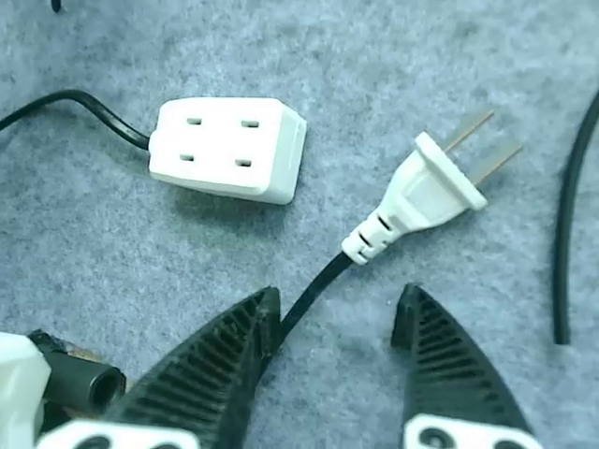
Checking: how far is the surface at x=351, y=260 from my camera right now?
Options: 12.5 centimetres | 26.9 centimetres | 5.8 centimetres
12.5 centimetres
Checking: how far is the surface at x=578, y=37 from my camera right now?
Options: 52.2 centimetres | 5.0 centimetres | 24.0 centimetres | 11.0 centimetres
11.0 centimetres
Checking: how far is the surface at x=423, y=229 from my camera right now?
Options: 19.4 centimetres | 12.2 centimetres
12.2 centimetres
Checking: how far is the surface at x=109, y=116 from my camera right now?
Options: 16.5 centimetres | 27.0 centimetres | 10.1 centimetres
16.5 centimetres
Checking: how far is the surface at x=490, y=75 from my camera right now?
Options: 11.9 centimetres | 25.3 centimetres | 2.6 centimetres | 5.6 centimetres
11.9 centimetres
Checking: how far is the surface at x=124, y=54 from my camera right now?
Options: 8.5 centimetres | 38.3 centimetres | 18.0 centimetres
18.0 centimetres
